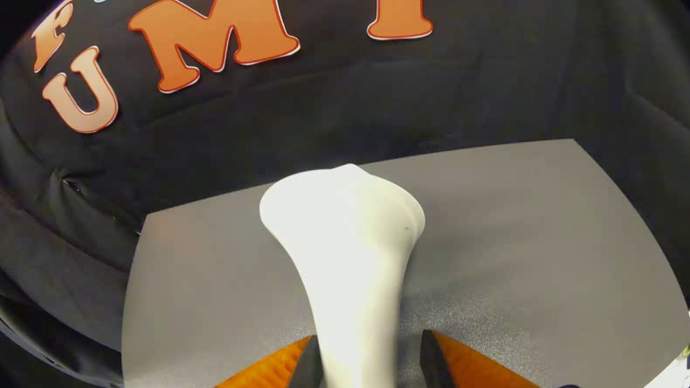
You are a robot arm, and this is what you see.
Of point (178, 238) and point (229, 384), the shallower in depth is point (229, 384).
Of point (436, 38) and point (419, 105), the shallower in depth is point (436, 38).
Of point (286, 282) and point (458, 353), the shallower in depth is point (458, 353).
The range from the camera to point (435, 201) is 0.226 metres.
